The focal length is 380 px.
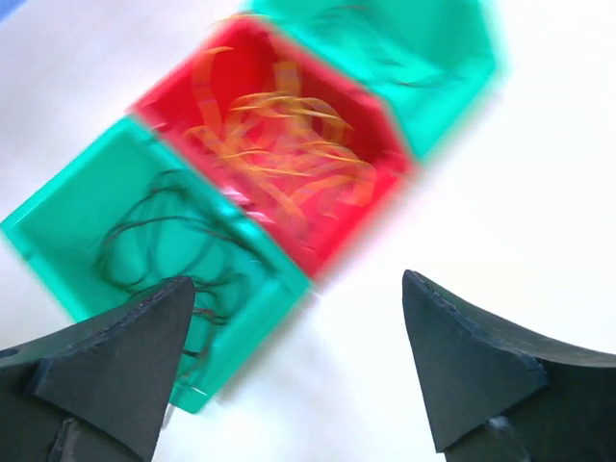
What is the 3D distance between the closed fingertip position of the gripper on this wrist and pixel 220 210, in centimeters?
12.0

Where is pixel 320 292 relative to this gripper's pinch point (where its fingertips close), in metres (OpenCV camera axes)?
(0.014, 0.027, 0.154)

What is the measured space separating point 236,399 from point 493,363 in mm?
247

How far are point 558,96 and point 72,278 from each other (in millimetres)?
431

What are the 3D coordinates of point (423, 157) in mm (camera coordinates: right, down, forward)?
(95, -64, 318)

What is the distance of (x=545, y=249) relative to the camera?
0.30m

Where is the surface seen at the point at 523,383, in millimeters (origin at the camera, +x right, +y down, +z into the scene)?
(37, 26, 66)

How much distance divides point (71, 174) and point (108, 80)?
0.17 metres

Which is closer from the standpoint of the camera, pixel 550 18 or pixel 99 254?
pixel 99 254

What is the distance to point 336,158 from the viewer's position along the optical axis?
0.33 m

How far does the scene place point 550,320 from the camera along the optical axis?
0.927 ft

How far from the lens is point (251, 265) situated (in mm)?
312

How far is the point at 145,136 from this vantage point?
0.28 metres

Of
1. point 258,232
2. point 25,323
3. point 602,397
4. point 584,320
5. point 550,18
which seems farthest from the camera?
point 550,18

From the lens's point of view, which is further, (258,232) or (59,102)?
(59,102)

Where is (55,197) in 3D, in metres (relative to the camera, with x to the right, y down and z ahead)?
(-0.183, -0.026, 0.270)

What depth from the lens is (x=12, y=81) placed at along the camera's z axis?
1.317ft

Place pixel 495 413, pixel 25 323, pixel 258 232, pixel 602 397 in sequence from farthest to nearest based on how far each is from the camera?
1. pixel 25 323
2. pixel 258 232
3. pixel 495 413
4. pixel 602 397

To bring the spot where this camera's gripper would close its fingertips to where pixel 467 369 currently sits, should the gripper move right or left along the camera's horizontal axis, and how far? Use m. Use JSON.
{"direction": "right", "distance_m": 0.042}

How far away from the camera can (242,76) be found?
1.042ft

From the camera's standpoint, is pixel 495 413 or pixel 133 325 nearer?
pixel 495 413

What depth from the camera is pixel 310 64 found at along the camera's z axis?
27.8cm

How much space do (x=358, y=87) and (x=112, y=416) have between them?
9.80 inches

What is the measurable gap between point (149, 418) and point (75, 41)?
45.4cm

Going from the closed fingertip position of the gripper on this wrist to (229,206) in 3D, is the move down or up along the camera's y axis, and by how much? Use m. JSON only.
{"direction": "up", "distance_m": 0.037}

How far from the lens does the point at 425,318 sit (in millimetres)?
121

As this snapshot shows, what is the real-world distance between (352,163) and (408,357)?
0.16 m
